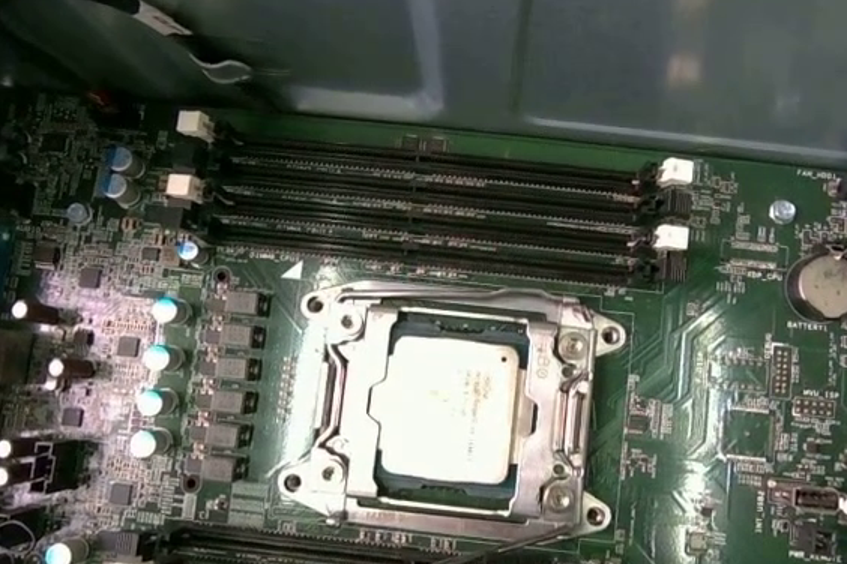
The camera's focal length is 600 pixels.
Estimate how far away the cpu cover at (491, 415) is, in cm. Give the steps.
Real span: about 8.3 cm
Edges: (315, 401), (588, 423)
Span in the image = sqrt((588 - 315)^2 + (423 - 401)^2) = 274 px
Distance = focal length * real span / span in the image = 600 * 8.3 / 274 = 18.2 cm
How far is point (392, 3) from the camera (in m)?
0.140
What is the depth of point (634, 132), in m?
0.187
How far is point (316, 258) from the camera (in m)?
0.191
